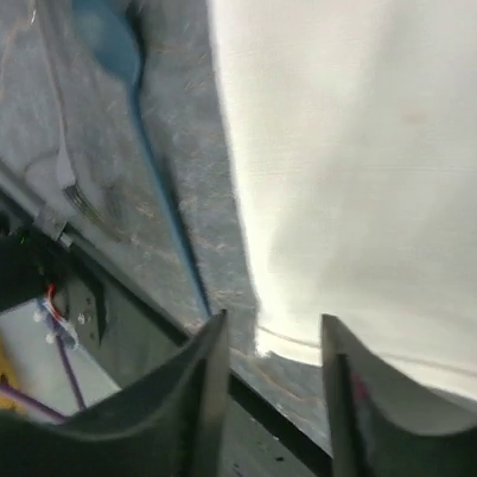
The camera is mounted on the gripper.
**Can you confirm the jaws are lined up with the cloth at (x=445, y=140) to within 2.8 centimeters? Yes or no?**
no

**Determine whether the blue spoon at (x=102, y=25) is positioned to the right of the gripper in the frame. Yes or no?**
no

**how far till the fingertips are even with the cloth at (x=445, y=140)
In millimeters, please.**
approx. 35 millimeters

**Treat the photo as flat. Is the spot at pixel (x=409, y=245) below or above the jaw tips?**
above

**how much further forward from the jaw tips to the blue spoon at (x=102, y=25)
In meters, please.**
approx. 0.139 meters

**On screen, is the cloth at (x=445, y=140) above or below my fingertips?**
above

